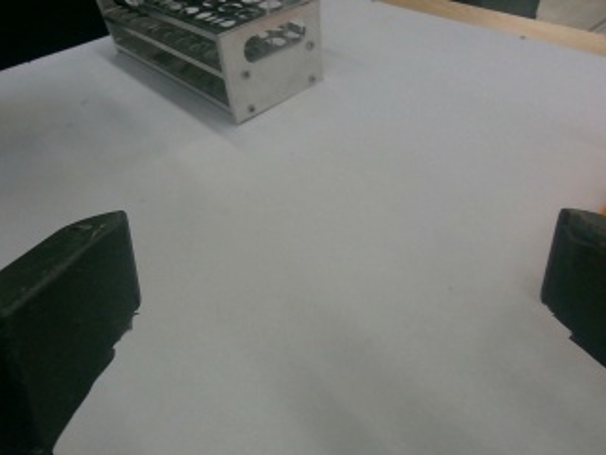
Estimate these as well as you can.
Between the spot at 53,198 and the spot at 379,222, what's closest to the camera?
Answer: the spot at 379,222
From this vantage point, how far off is the spot at 165,177? Measure in inches.
Answer: around 12.1 inches
how far away is the spot at 364,188 from the camera in this shot
Measure in inches.
Answer: around 10.9 inches
Check whether the distance from the camera to the spot at 296,332 exceeds 5 inches.
Answer: yes
